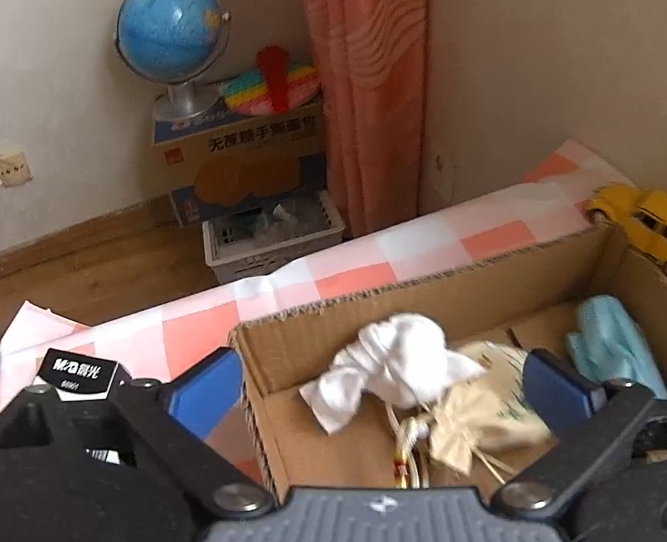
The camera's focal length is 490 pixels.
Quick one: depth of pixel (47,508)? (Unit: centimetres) 5.5 cm
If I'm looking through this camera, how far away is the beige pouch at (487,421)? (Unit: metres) 0.230 m
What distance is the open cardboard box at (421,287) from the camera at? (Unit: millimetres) 247 mm
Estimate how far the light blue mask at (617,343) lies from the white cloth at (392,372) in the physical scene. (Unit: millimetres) 129 mm
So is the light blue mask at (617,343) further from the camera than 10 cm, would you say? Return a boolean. true
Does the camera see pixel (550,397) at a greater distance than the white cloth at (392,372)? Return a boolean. false
